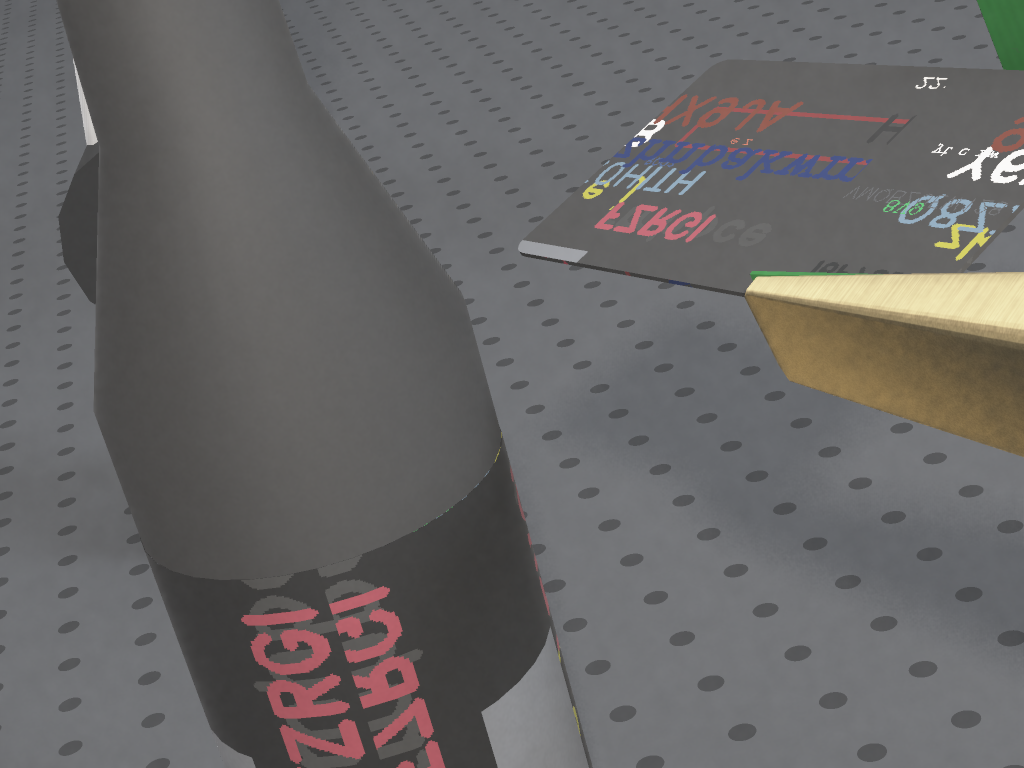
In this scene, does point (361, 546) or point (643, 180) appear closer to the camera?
point (361, 546)

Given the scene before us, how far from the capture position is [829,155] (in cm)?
28.0

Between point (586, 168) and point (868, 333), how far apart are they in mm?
561

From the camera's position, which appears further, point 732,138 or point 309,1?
point 309,1

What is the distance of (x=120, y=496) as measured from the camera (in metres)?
0.597

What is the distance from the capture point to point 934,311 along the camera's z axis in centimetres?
21.9

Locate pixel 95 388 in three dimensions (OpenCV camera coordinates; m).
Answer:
(-0.063, 0.001, 0.284)

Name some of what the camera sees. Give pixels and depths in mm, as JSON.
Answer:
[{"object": "card", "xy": [803, 177], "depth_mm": 278}]

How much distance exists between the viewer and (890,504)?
478 millimetres

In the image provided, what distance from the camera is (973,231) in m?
0.246

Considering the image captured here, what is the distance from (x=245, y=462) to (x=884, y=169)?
10.1cm

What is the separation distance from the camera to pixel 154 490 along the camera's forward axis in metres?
0.276

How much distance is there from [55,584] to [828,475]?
228mm

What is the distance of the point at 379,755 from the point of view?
287 mm

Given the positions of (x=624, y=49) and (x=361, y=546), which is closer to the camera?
(x=361, y=546)

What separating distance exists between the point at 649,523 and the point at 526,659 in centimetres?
20.4

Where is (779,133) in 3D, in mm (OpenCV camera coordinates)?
(42, -39, 293)

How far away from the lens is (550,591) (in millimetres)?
479
